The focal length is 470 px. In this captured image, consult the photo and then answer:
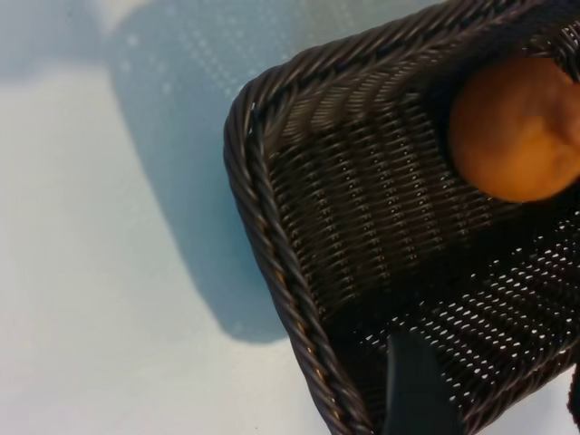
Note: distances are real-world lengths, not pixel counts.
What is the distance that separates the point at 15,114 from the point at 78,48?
50 millimetres

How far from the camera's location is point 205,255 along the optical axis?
31.2cm

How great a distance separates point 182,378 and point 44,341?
9.0 cm

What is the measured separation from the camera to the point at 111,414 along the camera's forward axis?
0.30 m

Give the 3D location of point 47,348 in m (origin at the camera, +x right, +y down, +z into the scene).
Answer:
(-0.149, 0.086, 0.283)

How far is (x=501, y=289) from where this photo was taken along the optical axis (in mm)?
344

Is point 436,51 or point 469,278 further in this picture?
point 469,278

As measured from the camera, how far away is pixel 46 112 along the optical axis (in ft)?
0.86

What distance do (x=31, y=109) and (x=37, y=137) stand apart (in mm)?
15

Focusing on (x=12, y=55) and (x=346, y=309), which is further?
(x=346, y=309)

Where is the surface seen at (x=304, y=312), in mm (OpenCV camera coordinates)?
(4, 51, 225)

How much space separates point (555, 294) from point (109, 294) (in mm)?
299

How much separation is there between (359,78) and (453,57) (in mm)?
92

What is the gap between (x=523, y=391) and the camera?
263mm

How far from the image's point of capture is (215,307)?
32.1 centimetres

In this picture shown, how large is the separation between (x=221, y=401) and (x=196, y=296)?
0.08m

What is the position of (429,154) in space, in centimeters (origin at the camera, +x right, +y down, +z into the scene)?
(9.8, -3.8, 34.7)

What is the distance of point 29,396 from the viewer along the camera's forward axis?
284 millimetres

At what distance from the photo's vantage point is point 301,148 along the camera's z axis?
31.1 cm

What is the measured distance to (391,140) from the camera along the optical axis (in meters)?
0.34
